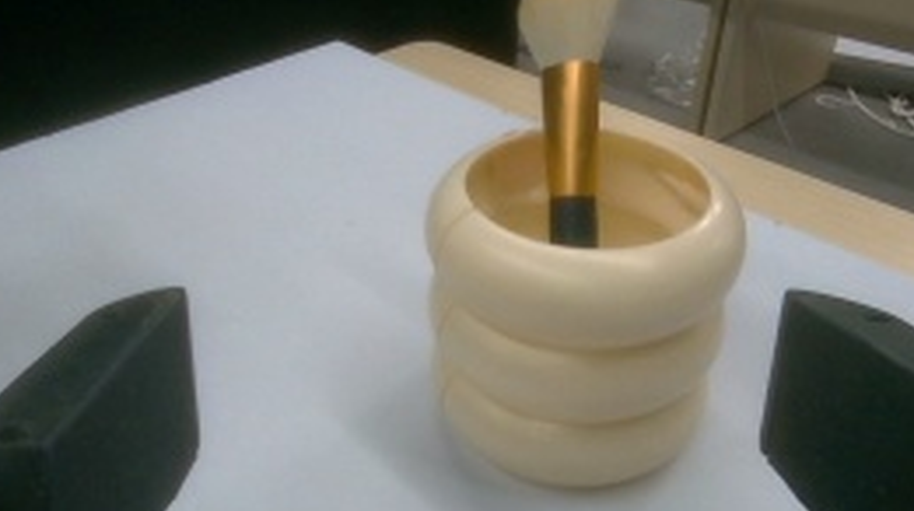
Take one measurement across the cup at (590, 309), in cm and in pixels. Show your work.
True span ≈ 9.1 cm
Endpoints: (432, 309), (719, 309)
Apparent span = 719 - 432 = 287 px
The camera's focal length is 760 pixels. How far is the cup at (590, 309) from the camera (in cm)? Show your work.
Depth = focal length * true span / apparent span = 760 * 9.1 / 287 = 24.1 cm
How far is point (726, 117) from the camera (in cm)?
181.9
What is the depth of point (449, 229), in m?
0.238
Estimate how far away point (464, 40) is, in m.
1.291
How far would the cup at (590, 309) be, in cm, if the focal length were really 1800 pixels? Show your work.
Depth = focal length * true span / apparent span = 1800 * 9.1 / 287 = 57.1 cm
